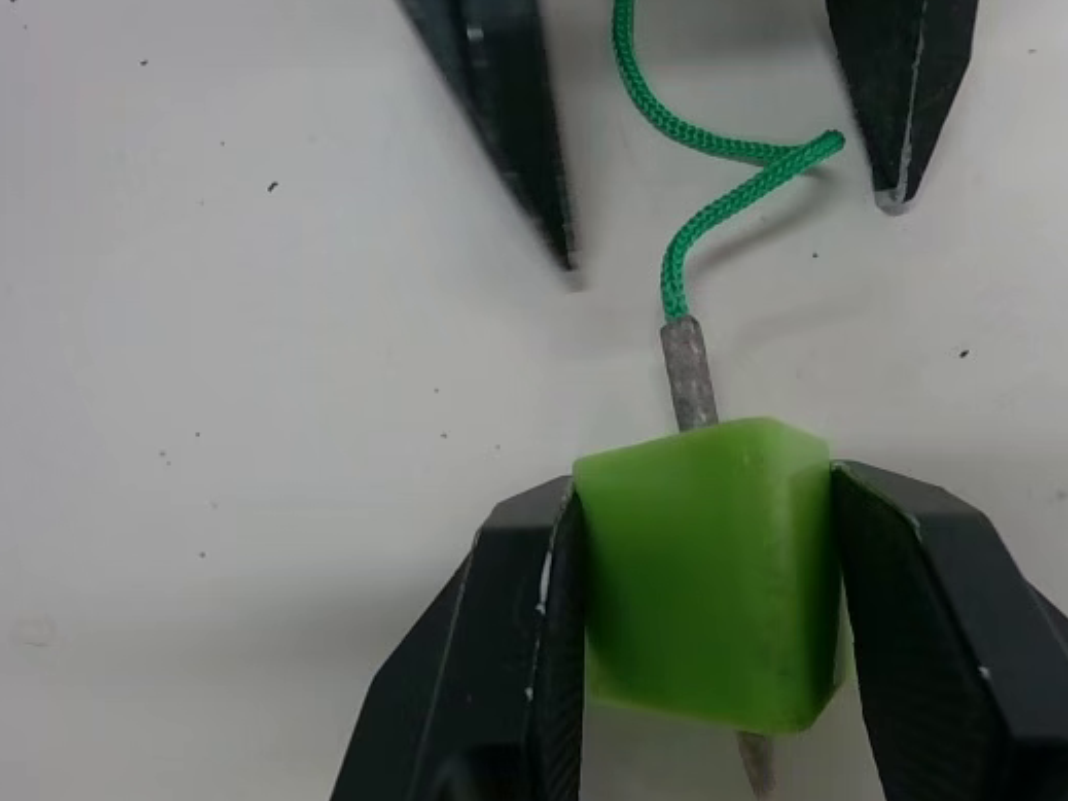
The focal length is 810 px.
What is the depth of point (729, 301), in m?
0.104
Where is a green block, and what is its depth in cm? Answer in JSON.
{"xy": [710, 610], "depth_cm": 8.1}
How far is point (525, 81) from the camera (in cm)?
8.8
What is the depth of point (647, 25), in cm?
11.2
